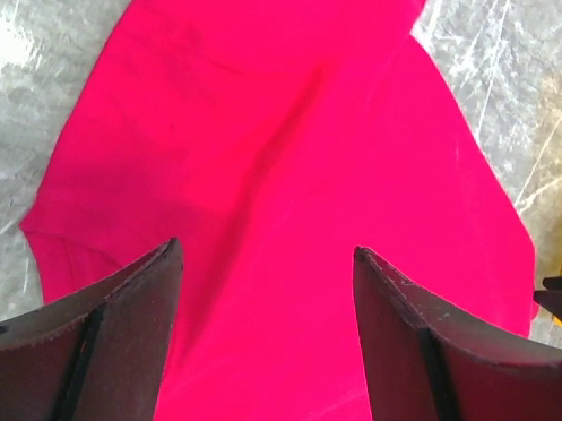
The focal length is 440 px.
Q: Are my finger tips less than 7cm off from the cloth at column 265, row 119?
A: No
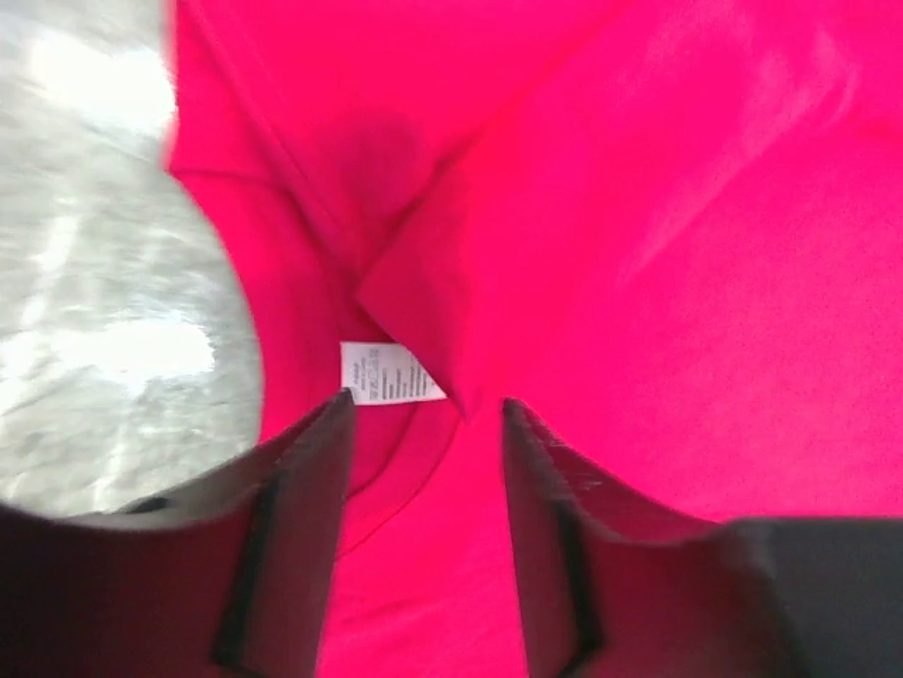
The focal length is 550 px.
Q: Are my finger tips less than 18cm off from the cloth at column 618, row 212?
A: Yes
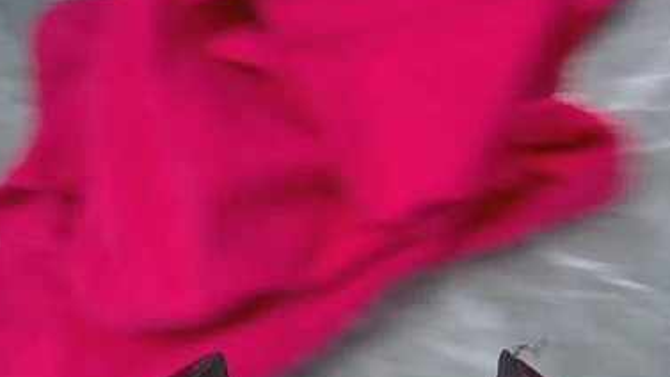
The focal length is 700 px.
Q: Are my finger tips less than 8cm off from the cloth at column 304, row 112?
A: No
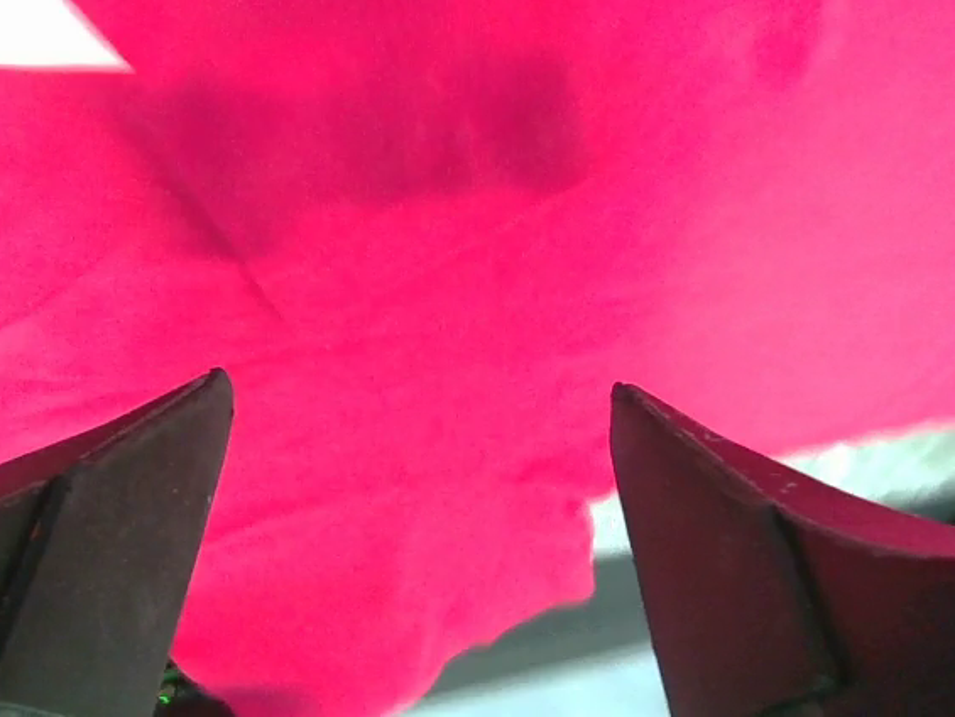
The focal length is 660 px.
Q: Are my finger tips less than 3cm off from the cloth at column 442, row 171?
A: No
